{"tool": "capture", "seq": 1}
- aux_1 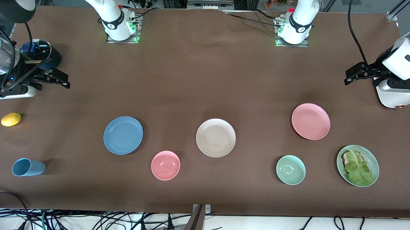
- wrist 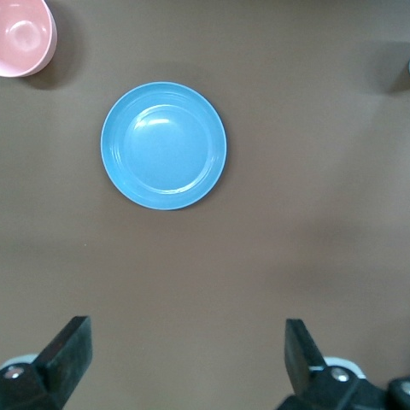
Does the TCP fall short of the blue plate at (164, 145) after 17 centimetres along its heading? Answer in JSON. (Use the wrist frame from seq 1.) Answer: {"result": true}
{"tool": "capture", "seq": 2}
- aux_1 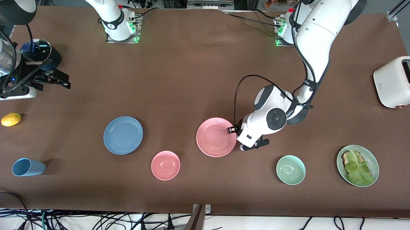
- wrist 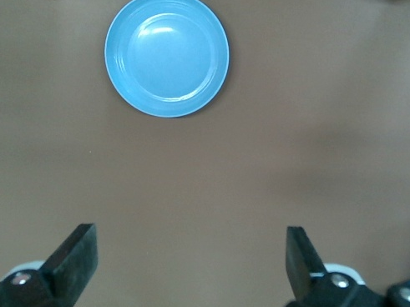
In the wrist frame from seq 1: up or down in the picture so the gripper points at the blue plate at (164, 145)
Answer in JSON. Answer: {"result": "up"}
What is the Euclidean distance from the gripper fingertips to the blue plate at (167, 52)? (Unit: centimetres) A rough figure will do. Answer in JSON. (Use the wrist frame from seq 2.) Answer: {"result_cm": 41}
